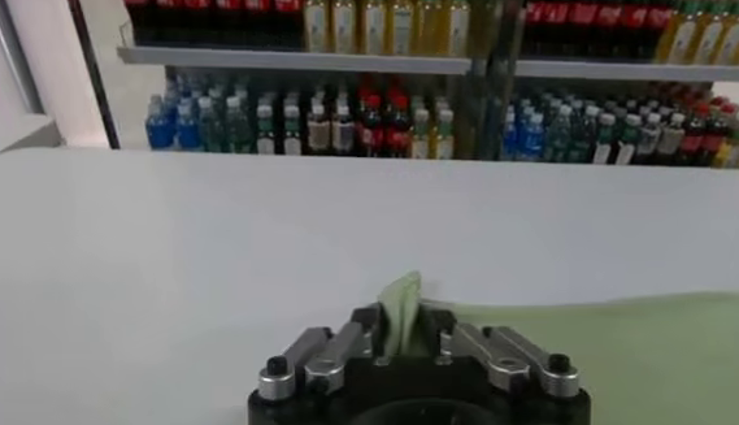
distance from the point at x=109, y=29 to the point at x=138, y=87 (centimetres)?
Approximately 15.9 cm.
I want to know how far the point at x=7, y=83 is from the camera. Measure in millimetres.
I'd estimate 1768 mm.
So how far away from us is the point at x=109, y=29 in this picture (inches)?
Somewhere near 42.6 in.
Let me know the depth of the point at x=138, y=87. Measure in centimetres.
Depth: 119.2 cm.
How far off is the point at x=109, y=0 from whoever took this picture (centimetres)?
Approximately 106.8 cm.
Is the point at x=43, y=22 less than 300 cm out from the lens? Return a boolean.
true
